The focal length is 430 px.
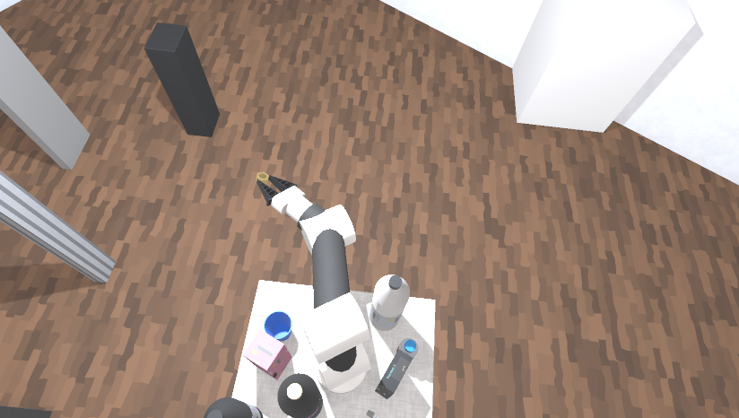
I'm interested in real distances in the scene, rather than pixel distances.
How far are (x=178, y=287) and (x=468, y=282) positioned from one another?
147.3cm

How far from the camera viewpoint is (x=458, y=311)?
84.93 inches

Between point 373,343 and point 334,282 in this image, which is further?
point 373,343

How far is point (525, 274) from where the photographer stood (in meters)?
2.27

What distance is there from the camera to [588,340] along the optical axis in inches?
83.57

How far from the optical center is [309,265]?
7.326 feet

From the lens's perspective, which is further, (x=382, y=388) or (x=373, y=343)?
(x=373, y=343)

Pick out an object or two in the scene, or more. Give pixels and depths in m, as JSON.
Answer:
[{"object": "box", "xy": [394, 374], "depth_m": 1.021}, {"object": "bottle", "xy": [408, 347], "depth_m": 1.109}]

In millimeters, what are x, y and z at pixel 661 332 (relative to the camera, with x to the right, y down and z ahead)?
(1480, 626, 2162)

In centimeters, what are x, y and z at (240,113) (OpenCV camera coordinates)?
(-80.4, -59.5, 268.3)

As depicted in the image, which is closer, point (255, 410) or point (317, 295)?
point (317, 295)

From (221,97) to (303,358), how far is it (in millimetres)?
2057

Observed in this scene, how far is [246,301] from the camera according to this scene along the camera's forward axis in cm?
212.4

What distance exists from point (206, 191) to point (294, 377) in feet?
5.63

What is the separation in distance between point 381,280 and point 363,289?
1162mm

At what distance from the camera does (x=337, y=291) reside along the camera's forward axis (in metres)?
0.93

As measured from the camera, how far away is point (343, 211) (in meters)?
1.10

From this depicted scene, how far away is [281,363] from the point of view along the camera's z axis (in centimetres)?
110.1
